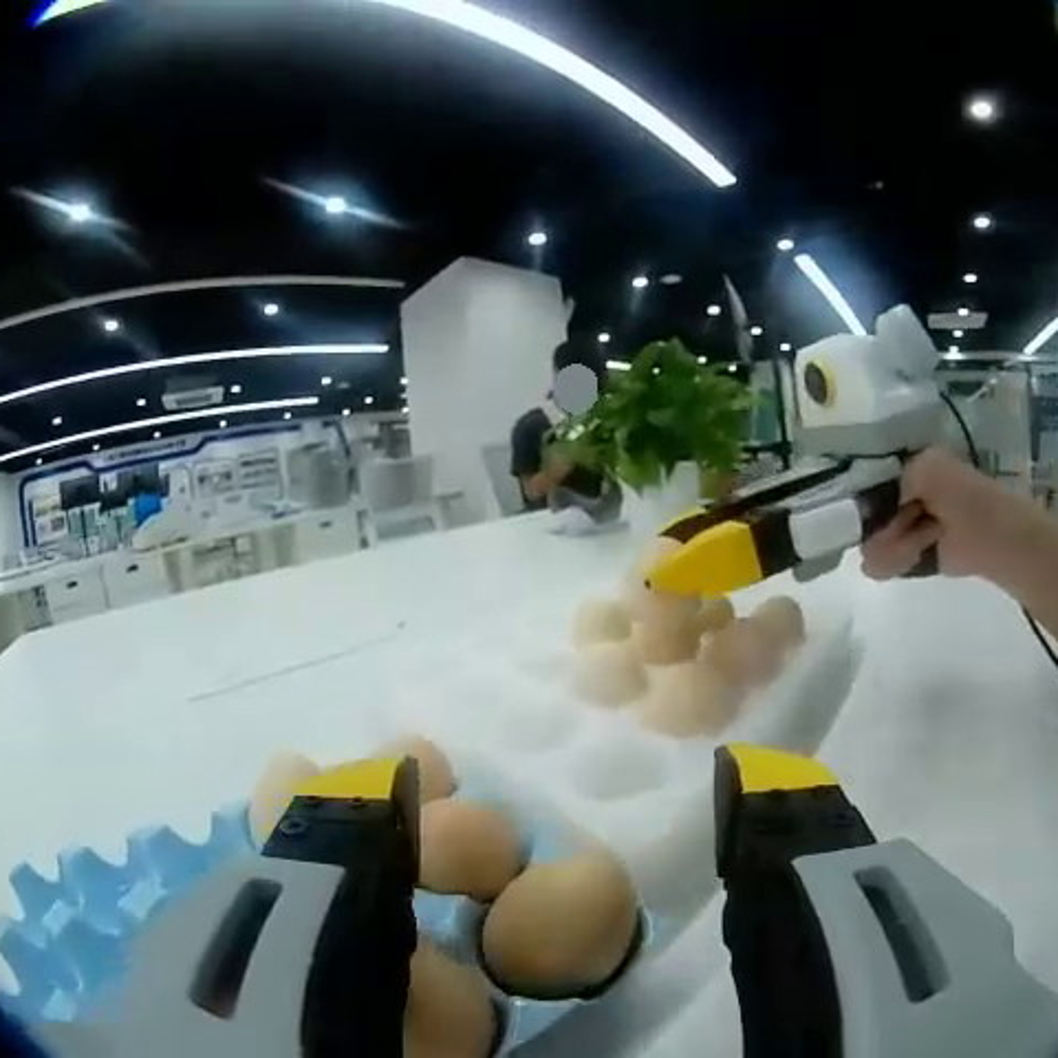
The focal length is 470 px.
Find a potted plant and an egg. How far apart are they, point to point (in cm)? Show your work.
Potted plant: at (666, 424), depth: about 69.8 cm
Egg: at (560, 931), depth: about 8.4 cm
Gap in the image plane: about 32.1 cm
Depth gap = 69.8 - 8.4 = 61.4 cm
Total distance = sqrt(gap in the image plane^2 + depth gap^2) = sqrt(32.1^2 + 61.4^2) = 69.3 cm
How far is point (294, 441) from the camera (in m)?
5.517
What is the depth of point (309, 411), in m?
5.371
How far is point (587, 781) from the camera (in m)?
0.165
